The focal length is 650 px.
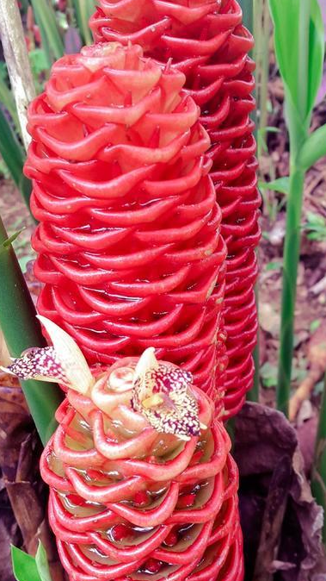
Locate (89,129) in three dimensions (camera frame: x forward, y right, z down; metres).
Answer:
(0.35, -0.04, -0.09)

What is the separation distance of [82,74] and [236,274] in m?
0.22

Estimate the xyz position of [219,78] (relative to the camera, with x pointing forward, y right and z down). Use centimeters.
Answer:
(44, 4, -14)

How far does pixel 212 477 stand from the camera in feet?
1.29

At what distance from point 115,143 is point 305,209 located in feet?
5.33

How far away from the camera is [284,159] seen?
2.07 metres

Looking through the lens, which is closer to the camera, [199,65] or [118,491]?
[118,491]

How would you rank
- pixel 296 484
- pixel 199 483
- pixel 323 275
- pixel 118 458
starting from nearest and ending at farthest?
pixel 118 458, pixel 199 483, pixel 296 484, pixel 323 275

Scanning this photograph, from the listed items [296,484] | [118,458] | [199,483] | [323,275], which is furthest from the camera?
[323,275]

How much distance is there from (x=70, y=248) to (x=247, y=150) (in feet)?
0.58

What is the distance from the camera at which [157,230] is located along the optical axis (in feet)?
1.18

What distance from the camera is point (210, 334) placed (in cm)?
41

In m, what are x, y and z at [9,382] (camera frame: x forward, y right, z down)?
(0.52, -0.12, 0.07)

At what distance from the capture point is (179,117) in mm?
341

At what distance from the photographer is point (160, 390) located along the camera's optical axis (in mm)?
322

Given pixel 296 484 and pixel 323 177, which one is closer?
pixel 296 484

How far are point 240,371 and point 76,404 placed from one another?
0.69ft

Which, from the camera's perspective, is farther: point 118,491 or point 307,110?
point 307,110

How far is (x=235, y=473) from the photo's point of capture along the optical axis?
17.1 inches

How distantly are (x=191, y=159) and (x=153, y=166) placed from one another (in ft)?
0.11

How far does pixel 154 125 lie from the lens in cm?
34

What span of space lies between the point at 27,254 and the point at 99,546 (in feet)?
5.15

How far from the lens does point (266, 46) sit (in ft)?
5.48
